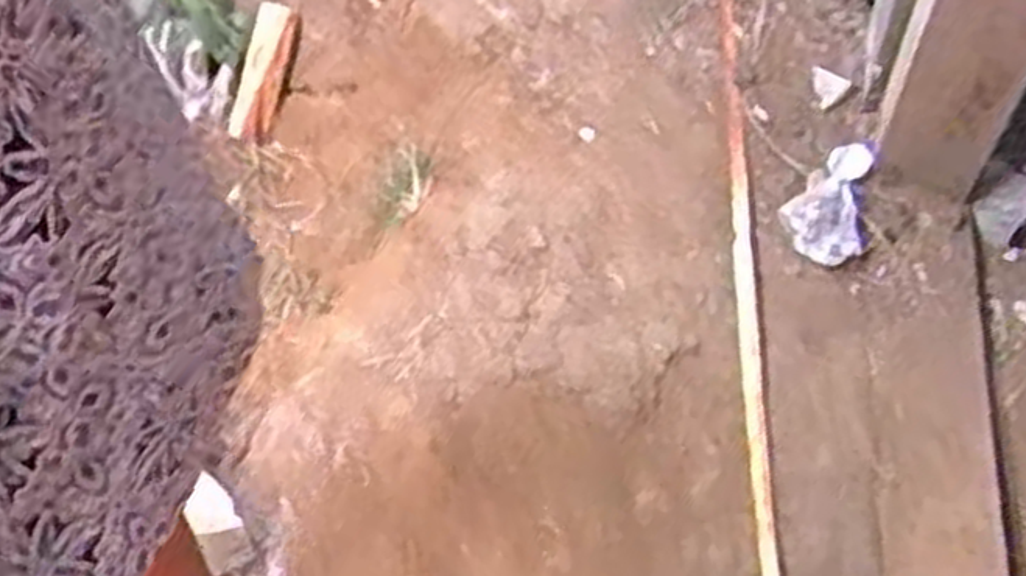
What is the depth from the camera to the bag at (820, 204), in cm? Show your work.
Edge pixels: (834, 148), (834, 267)
Physical size across the line of sight ≈ 13.6 cm
Apparent size = 267 - 148 = 119 px
Focal length ≈ 1190 px
Distance from the camera = focal length × physical size / apparent size = 1190 × 13.6 / 119 = 136.0 cm
